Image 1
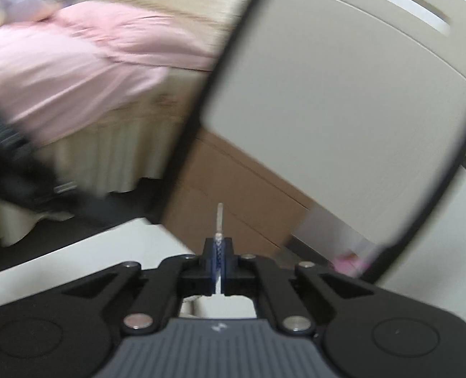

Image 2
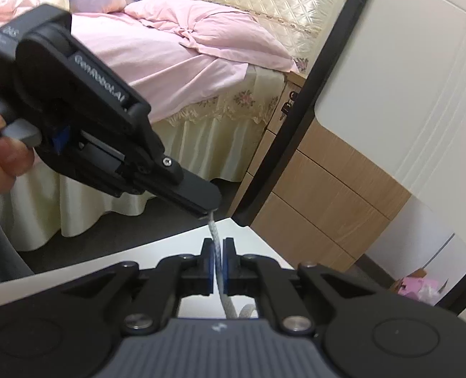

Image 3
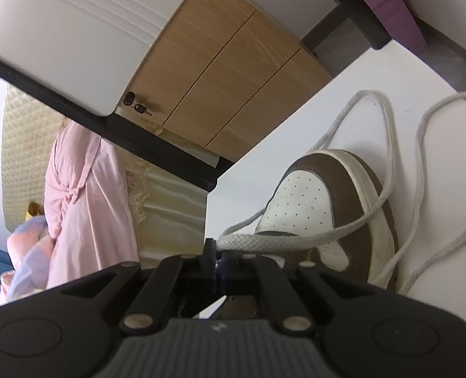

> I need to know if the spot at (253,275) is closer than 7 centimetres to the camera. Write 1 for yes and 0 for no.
0
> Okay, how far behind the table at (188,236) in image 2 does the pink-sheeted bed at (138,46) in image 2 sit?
approx. 10.9 centimetres
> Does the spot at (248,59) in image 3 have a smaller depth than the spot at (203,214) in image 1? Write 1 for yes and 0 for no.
1
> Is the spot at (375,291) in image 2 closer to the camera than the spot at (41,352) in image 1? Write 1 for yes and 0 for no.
0
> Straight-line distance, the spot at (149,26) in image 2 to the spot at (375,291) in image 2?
approx. 91.0 centimetres
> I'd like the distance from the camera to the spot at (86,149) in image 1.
approx. 58.6 centimetres
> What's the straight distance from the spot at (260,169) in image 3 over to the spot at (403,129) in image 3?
approx. 18.4 centimetres
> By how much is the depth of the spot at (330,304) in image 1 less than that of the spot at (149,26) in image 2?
65.7 centimetres
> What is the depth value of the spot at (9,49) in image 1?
approx. 33.3 centimetres
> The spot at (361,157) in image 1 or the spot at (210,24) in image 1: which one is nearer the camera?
the spot at (361,157) in image 1
